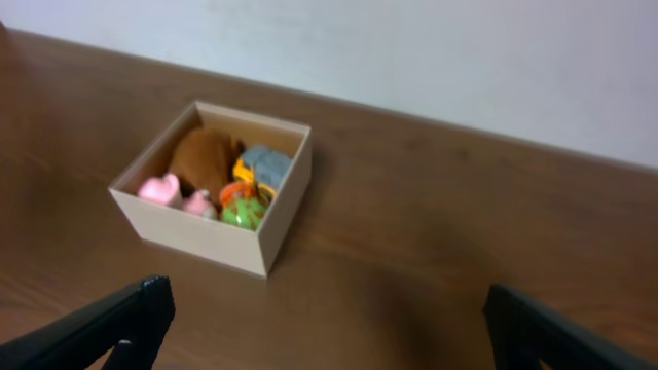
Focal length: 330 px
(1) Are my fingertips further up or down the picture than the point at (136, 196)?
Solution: Down.
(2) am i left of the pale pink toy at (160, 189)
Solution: No.
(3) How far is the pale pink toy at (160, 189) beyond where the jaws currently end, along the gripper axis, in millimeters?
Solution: 298
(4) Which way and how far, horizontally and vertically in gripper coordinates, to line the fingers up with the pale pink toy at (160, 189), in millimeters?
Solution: left by 206 / down by 106
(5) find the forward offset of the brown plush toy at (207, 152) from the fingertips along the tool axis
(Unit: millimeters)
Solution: 362
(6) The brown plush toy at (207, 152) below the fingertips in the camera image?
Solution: No.
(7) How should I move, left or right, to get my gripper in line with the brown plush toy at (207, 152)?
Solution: left
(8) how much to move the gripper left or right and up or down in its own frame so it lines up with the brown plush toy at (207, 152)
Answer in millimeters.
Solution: left by 166 / down by 80
